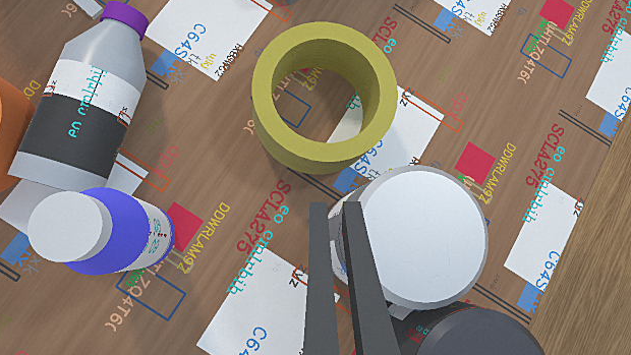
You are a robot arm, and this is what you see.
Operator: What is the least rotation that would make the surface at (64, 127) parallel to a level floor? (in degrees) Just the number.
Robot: 8
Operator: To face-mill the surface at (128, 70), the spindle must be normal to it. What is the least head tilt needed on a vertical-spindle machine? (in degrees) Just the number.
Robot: 55
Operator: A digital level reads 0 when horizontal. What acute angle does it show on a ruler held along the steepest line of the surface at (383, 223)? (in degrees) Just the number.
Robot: 0
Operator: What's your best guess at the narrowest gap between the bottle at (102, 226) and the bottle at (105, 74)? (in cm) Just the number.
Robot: 1
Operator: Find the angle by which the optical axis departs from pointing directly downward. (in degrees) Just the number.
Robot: 13
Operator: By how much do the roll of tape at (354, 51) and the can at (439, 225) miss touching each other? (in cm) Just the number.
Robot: 2
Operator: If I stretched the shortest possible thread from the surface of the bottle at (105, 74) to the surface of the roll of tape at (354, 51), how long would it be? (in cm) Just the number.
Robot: 8
